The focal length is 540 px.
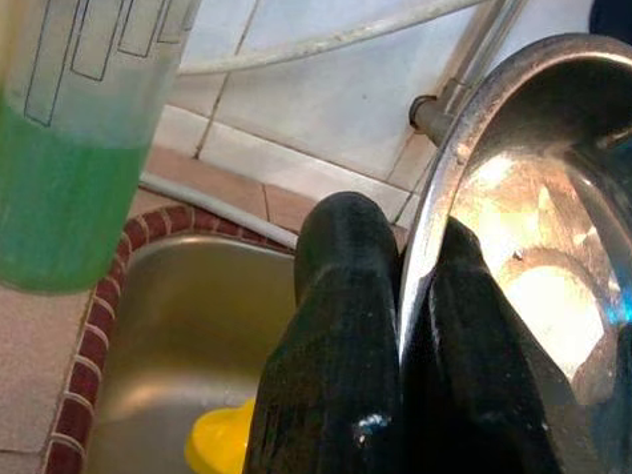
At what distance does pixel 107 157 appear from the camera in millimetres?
228

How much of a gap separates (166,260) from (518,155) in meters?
0.252

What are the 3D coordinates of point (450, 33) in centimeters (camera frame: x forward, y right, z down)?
(41.4, 10.8, -16.4)

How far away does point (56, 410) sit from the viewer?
21.7 centimetres

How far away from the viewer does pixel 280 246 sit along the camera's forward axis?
1.293ft

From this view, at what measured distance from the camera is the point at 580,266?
16.4cm

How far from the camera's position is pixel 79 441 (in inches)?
8.48

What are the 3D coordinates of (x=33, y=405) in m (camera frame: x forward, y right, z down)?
(0.215, -0.108, 0.065)

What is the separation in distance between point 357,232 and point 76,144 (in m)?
0.171

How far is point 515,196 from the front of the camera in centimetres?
14.8

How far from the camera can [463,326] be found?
6.5cm

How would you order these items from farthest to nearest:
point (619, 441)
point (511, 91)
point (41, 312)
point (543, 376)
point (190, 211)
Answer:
point (190, 211)
point (41, 312)
point (619, 441)
point (511, 91)
point (543, 376)

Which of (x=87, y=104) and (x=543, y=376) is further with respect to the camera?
(x=87, y=104)

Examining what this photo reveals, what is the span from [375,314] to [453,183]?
26 mm

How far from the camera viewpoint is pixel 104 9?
0.192 metres

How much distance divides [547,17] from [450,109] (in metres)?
0.118

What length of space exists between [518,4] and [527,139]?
0.305 m

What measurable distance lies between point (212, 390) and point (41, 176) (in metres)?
0.237

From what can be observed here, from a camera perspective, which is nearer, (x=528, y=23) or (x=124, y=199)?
(x=124, y=199)

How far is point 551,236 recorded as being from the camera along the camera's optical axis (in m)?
0.157

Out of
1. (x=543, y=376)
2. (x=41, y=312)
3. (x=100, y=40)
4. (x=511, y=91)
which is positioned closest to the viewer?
(x=543, y=376)

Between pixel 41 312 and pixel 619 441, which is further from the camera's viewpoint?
pixel 41 312

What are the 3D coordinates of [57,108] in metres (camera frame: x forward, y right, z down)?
(0.209, -0.099, -0.050)
